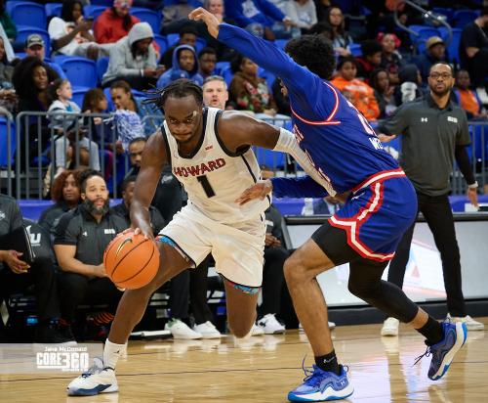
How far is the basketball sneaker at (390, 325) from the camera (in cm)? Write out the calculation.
Edge pixels: (390, 317), (390, 336)
Actual span across the view: about 18.1 cm
Span in the image = 336 - 317 = 19 px
Focal length: about 980 px
Depth = focal length * actual span / span in the image = 980 * 18.1 / 19 = 933.6 cm
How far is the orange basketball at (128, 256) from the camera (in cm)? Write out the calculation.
Edge pixels: (129, 229), (129, 290)
Actual span across the view: about 32.5 cm
Span in the image = 290 - 229 = 61 px
Depth = focal length * actual span / span in the image = 980 * 32.5 / 61 = 522.1 cm
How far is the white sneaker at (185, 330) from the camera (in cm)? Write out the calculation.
Edge pixels: (169, 320), (196, 339)
Actual span across the view: about 31.6 cm
Span in the image = sqrt((196 - 169)^2 + (339 - 320)^2) = 33 px
Depth = focal length * actual span / span in the image = 980 * 31.6 / 33 = 938.4 cm
